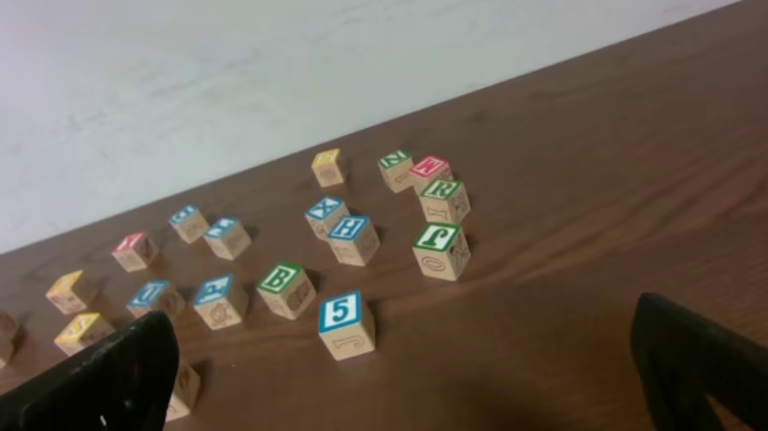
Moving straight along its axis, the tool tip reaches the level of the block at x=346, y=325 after 154 mm.
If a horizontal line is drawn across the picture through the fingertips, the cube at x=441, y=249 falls above it.
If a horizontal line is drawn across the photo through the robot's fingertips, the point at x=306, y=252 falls above it.
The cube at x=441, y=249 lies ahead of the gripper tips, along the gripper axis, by 201 mm.
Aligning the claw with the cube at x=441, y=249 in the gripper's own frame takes 34 mm right and 108 mm down.
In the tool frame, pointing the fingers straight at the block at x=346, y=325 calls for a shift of 31 mm left and 136 mm down.
